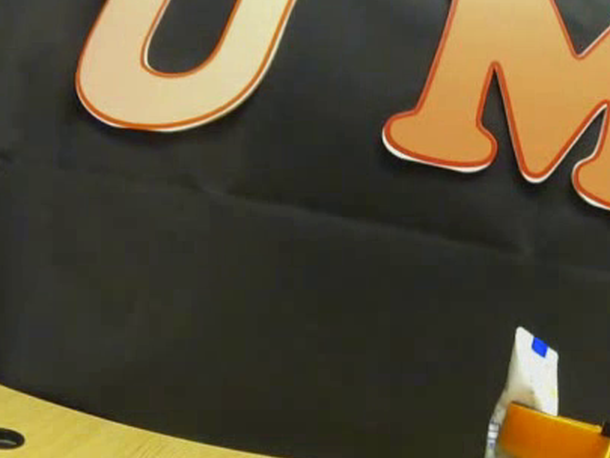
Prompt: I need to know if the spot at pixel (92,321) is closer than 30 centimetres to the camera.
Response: Nope

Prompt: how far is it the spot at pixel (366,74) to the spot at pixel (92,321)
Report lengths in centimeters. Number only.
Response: 44.3

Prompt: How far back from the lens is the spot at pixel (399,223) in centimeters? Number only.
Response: 49.3

